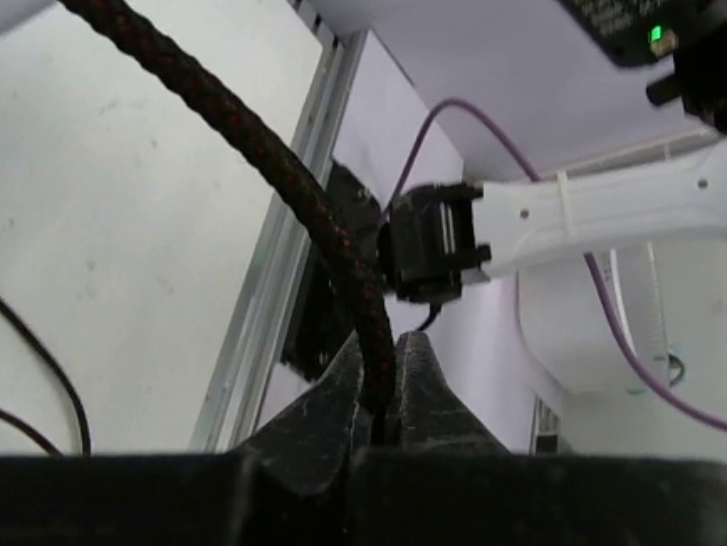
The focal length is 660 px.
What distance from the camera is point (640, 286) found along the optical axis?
987 millimetres

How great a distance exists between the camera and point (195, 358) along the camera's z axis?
440mm

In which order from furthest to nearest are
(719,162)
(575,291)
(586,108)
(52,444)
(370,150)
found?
(575,291) > (586,108) > (370,150) > (719,162) > (52,444)

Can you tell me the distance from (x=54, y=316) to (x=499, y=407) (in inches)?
22.51

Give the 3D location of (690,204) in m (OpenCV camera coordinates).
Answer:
(0.220, -0.046, 0.425)

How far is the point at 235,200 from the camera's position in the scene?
0.50 meters

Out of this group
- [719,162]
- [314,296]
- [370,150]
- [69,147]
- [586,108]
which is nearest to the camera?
[69,147]

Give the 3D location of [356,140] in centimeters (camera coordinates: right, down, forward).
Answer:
(-0.6, -13.0, 64.9)

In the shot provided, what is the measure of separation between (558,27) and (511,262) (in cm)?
31.7

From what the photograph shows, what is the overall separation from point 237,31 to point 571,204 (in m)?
0.30

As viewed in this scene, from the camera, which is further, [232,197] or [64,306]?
[232,197]

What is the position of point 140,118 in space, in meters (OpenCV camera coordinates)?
(-0.144, -0.101, 0.440)

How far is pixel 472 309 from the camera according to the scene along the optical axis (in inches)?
31.27

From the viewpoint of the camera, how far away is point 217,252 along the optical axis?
473 millimetres

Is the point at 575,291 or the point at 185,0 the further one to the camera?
the point at 575,291

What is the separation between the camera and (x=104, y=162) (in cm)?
41.2

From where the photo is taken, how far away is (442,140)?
0.81 m

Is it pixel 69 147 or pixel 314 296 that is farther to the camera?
pixel 314 296

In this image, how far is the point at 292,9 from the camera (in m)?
0.61

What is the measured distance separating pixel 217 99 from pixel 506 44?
0.66 m

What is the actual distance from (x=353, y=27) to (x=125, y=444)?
0.50m

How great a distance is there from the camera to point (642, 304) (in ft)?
3.24
